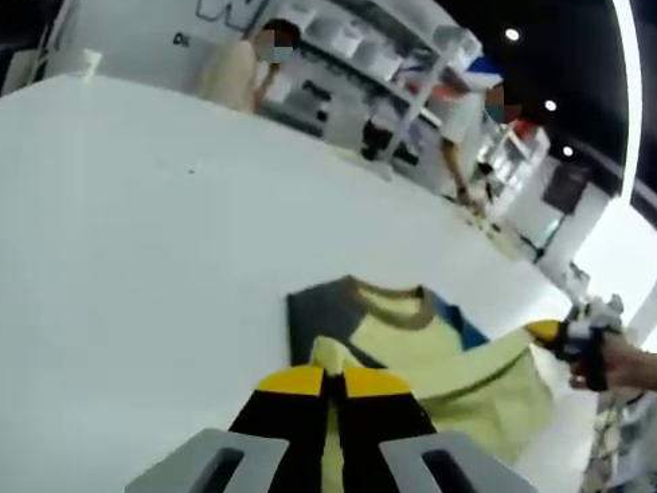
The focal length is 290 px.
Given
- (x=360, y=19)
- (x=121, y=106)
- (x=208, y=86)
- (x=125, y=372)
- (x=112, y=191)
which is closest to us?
(x=125, y=372)

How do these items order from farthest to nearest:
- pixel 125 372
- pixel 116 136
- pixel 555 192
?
pixel 555 192
pixel 116 136
pixel 125 372

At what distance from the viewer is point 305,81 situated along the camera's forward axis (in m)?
2.330

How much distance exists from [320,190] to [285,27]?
3.981ft

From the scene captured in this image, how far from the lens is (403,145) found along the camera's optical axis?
2.849 meters

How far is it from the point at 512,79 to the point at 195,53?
411.3cm

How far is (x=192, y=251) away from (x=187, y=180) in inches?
5.64

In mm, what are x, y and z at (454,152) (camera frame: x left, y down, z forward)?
(-658, -488, 1337)

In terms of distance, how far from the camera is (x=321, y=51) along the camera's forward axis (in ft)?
6.910

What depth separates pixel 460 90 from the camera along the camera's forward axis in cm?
254.3

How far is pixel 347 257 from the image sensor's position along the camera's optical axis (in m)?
0.382

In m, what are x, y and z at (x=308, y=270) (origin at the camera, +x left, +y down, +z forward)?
(0.022, 0.026, 0.313)

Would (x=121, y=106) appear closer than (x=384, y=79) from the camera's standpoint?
Yes

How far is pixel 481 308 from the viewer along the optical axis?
471 mm

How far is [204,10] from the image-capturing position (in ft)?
5.166

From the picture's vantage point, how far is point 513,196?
4.224m

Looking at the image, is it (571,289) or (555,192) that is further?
(571,289)

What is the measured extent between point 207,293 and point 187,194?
159 mm

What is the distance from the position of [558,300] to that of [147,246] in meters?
1.578

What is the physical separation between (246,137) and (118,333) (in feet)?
1.894

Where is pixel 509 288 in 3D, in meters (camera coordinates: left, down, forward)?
(-0.521, 0.122, 0.702)

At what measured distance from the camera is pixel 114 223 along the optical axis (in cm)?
21.2

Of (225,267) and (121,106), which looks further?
(121,106)
